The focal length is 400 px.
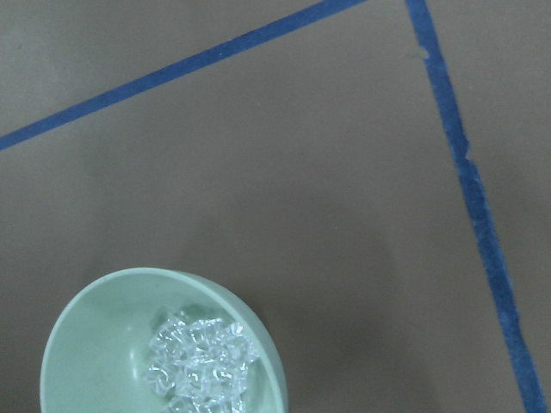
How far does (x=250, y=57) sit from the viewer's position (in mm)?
239

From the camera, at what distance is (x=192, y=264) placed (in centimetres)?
24.9

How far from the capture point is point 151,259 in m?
0.257

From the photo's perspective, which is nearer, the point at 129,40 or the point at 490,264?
the point at 490,264

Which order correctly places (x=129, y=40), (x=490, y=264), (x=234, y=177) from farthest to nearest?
(x=129, y=40) → (x=234, y=177) → (x=490, y=264)

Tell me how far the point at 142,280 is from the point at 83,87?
15.5 centimetres

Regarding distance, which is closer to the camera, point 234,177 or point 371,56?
point 371,56

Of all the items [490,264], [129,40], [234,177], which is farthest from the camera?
[129,40]

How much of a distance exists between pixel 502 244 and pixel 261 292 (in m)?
0.130

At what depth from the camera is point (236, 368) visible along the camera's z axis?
22.8 cm

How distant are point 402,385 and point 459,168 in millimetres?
117

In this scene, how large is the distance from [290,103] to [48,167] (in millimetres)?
182

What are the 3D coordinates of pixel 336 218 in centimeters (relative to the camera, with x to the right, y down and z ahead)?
(3.3, 0.8, 22.2)

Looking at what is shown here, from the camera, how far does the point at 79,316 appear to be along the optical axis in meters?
0.212

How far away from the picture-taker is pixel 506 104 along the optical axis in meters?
0.198

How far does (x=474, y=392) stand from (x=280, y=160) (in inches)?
6.24

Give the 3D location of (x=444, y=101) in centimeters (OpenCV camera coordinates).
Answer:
(8.7, -5.4, 20.6)

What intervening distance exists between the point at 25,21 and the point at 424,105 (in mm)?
290

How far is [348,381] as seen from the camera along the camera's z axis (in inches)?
8.60

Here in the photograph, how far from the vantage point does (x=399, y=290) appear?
0.211 m

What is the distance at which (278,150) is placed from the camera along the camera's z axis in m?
0.233

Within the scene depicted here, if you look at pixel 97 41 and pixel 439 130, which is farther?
pixel 97 41

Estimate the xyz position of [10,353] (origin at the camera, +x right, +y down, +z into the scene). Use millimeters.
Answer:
(-196, 109, 292)
